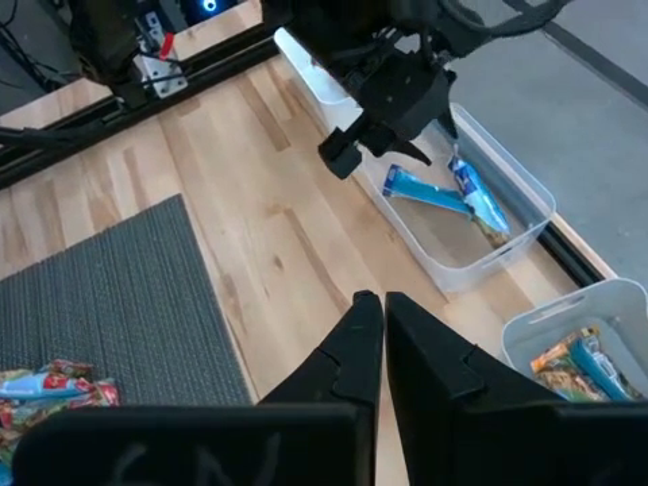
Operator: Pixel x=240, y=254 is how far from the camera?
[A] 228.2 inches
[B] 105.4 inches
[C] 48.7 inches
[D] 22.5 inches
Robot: D
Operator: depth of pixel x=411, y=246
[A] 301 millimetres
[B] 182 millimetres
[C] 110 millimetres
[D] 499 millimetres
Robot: D
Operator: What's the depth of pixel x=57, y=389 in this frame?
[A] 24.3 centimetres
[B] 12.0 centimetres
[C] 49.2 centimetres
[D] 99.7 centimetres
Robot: C
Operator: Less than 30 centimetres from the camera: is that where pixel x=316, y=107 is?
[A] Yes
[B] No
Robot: B
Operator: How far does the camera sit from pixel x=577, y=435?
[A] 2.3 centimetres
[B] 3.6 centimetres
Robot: B
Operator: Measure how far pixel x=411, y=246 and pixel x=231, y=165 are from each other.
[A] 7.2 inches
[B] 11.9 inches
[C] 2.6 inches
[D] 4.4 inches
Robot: B
